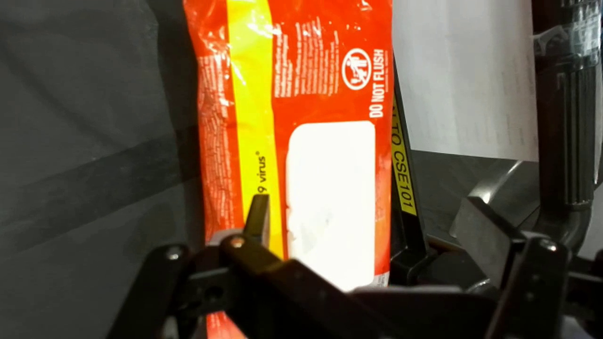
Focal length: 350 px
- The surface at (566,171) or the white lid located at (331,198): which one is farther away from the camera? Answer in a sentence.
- Out of the surface at (566,171) and the white lid located at (331,198), the one further from the camera is the surface at (566,171).
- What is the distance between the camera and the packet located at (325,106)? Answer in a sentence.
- Judging by eye, the packet located at (325,106) is 0.203 metres from the camera.
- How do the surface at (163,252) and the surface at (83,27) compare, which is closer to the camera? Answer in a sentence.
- Of the surface at (163,252) and the surface at (83,27), the one in front from the camera's view is the surface at (163,252).
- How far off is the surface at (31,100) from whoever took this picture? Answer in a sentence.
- Judging by eye, the surface at (31,100) is 0.172 metres from the camera.
